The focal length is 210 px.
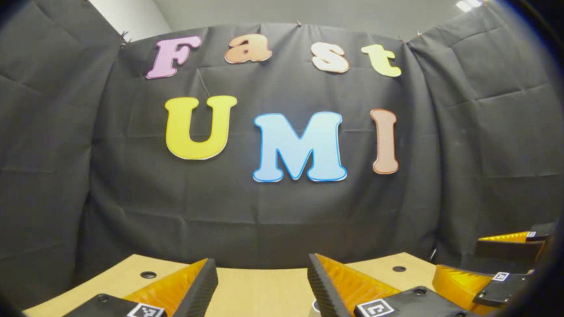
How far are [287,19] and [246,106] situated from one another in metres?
2.06

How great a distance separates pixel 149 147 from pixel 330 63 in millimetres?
1124

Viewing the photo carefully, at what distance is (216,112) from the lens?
985 mm

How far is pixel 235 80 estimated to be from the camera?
3.416 feet

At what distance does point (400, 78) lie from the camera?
106.4cm

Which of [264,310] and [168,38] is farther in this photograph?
[168,38]

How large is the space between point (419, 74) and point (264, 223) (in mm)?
1401

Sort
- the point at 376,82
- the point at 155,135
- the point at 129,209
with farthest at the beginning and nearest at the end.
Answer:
the point at 376,82
the point at 155,135
the point at 129,209

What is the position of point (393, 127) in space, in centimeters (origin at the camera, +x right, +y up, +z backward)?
(60.4, 19.0, -99.0)

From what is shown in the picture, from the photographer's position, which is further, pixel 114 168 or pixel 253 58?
pixel 253 58

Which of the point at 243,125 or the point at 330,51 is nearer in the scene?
the point at 243,125

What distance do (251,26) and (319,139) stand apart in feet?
3.43

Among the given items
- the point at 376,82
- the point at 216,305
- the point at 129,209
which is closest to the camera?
the point at 216,305

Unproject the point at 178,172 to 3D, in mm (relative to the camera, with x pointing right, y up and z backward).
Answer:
(-485, -72, -891)

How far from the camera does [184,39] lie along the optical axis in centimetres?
112.0

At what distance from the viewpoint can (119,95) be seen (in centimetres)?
94.8

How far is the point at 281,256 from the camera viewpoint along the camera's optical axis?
83.6cm

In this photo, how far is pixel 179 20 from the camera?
2045 mm

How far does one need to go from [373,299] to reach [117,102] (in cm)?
143.5

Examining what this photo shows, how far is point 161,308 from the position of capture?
2.51 inches

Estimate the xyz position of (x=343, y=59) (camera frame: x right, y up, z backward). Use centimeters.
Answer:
(38.3, 67.2, -108.1)

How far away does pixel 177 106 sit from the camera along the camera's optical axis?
972 mm

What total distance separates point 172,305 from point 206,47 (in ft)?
4.75
